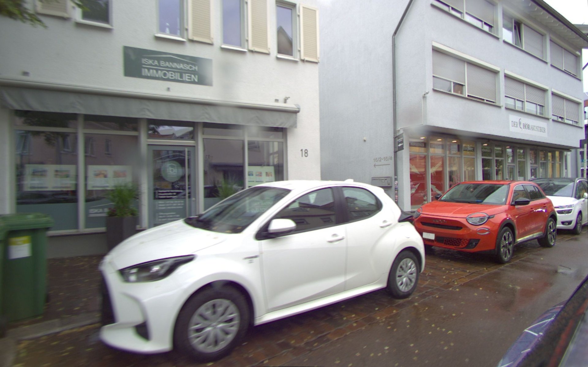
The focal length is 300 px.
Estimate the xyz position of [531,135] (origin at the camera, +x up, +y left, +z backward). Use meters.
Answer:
(1.93, -10.82, -13.62)

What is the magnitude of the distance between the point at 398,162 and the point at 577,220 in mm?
5053

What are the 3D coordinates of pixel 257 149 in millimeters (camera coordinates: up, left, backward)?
(1153, 1275, -12022)

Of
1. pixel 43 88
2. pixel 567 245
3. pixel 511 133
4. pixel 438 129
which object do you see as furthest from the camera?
pixel 511 133

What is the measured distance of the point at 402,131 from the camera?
1059 centimetres

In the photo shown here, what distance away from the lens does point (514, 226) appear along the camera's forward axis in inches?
224

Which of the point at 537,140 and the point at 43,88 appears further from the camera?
the point at 537,140

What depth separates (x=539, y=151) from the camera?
1667 cm

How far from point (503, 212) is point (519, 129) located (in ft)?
32.5

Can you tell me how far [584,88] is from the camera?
17.6 m

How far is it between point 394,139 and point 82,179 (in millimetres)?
9317

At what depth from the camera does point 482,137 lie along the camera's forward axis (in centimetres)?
1254

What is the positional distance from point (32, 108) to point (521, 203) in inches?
372

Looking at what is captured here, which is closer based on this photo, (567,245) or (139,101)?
(139,101)

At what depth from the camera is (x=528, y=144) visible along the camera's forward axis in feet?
48.7

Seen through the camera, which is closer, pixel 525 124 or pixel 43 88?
pixel 43 88

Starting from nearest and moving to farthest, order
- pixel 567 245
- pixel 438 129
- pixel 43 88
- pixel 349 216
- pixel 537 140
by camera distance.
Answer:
pixel 349 216 → pixel 43 88 → pixel 567 245 → pixel 438 129 → pixel 537 140

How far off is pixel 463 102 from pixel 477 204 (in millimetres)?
6270

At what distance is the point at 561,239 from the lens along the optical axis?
837cm

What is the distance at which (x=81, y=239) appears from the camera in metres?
5.86

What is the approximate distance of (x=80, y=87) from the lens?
18.7 feet

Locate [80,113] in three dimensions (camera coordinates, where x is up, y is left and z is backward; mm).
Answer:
(1248, 4094, -5941)

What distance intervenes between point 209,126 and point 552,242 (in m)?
8.67
